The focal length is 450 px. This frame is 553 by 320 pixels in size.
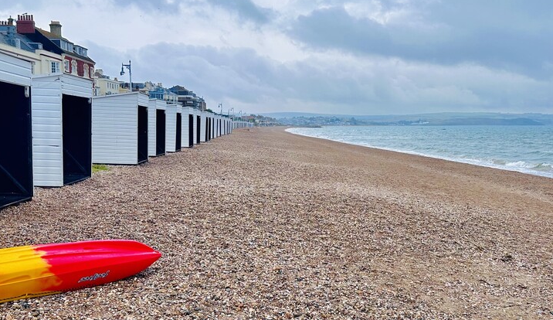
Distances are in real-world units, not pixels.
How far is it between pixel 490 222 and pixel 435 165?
679 inches

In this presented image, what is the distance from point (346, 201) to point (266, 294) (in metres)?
6.04

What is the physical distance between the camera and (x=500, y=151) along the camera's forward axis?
139 feet

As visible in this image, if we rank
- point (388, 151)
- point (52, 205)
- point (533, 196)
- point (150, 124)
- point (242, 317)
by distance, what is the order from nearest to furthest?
point (242, 317) < point (52, 205) < point (533, 196) < point (150, 124) < point (388, 151)

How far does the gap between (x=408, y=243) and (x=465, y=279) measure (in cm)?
155

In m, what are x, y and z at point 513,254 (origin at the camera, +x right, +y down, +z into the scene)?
(3.75, 1.50, 6.97)

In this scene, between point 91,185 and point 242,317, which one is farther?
point 91,185

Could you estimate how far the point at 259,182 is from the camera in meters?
12.8

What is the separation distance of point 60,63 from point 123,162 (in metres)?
39.9

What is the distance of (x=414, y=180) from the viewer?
16.5m

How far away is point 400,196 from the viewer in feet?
39.0

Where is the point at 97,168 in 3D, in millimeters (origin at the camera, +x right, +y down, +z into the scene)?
(-5447, 249, 14056)

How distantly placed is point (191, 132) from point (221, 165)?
10280 millimetres

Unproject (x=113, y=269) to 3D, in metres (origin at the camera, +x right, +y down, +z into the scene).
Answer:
(-1.68, 1.13, 4.75)

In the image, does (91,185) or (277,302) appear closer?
(277,302)

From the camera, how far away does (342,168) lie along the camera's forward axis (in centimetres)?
1910

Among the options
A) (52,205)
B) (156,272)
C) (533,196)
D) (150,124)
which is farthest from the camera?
(150,124)

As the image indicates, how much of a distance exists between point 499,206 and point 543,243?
12.6 ft

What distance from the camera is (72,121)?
11.7 metres

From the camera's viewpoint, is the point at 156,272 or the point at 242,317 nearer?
the point at 242,317

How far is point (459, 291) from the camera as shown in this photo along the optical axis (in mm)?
5239

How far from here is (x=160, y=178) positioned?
12277 millimetres

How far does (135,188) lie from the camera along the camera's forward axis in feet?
34.5
